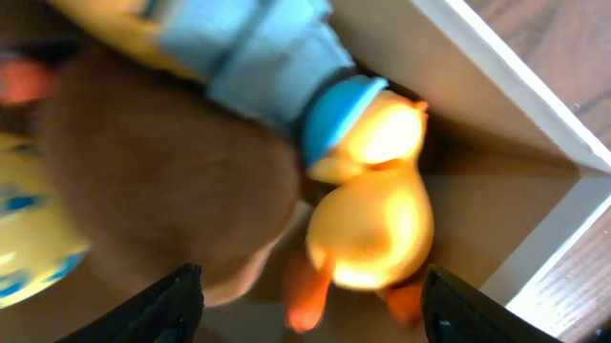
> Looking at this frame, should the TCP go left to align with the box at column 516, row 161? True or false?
false
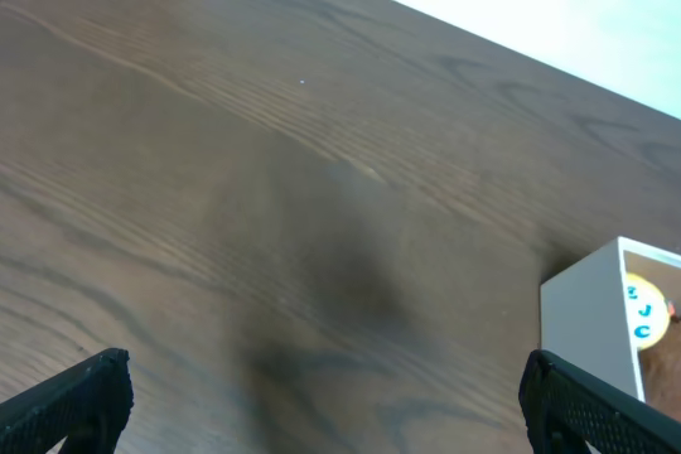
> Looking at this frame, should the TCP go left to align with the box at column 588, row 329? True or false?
false
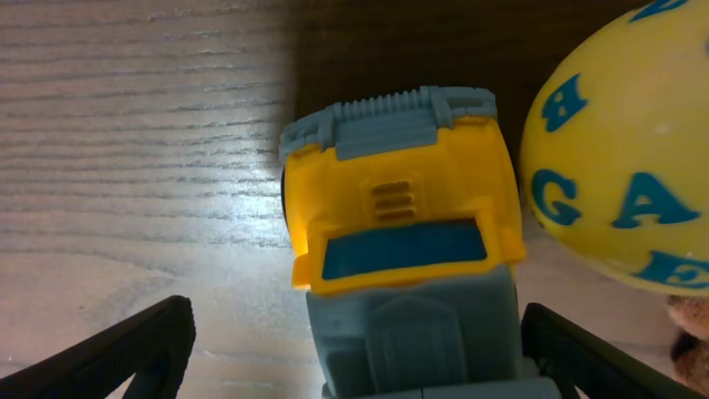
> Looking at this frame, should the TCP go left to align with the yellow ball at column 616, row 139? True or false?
false
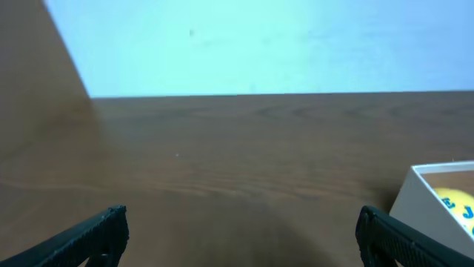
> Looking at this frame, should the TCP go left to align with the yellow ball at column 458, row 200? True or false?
false
